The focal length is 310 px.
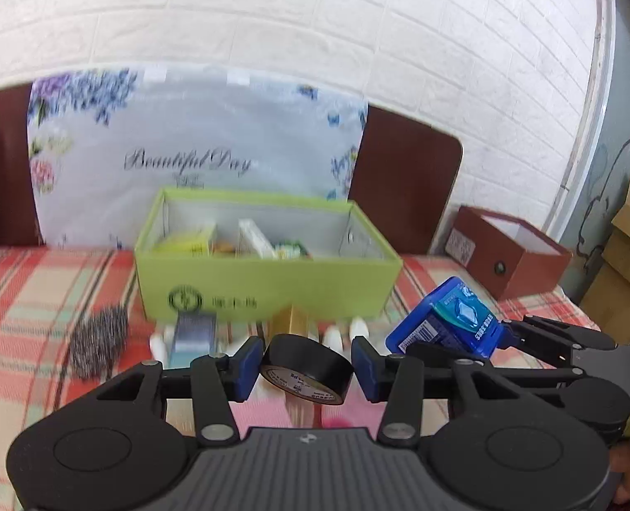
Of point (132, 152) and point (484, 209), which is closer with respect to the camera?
point (132, 152)

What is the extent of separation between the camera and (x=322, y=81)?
38.7 cm

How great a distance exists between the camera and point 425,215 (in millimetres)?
538

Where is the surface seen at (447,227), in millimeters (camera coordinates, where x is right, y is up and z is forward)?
(274, 59, 595)

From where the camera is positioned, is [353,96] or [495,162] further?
[495,162]

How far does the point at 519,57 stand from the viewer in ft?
1.42

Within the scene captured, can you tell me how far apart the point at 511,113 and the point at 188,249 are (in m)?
0.66

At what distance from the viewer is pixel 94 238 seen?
372 millimetres

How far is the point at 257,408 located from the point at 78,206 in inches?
14.49

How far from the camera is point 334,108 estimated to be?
390 millimetres

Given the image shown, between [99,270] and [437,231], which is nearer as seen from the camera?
[99,270]

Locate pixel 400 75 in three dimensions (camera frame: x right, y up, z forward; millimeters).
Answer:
(136, 284, 410)

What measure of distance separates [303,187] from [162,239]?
21.0cm

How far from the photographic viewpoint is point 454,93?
0.45 metres

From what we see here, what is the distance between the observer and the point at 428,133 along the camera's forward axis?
455mm

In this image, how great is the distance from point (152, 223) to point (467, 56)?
0.56 meters

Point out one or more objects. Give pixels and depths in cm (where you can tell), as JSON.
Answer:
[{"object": "steel scourer", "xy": [99, 338], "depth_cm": 21.3}, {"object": "black tape roll", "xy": [305, 367], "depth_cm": 12.7}, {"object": "small carton", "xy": [193, 326], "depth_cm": 26.2}, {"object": "green box", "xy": [266, 273], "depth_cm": 29.0}, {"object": "plaid cloth", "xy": [34, 285]}]

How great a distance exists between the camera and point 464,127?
49.2 cm
